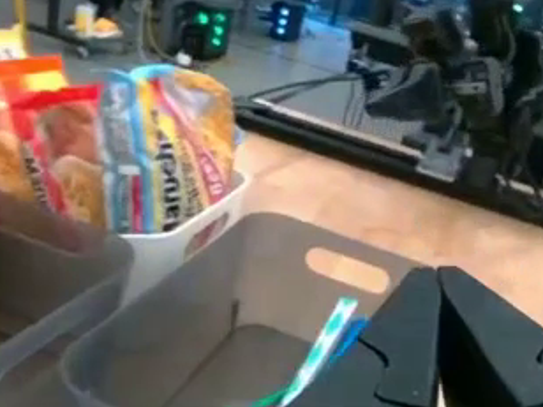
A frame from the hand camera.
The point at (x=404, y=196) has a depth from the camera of sixty-nine centimetres.
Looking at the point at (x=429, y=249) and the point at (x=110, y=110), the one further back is the point at (x=429, y=249).
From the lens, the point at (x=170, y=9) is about four hundred forty-four centimetres away.
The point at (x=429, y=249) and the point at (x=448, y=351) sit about fifty centimetres from each other.
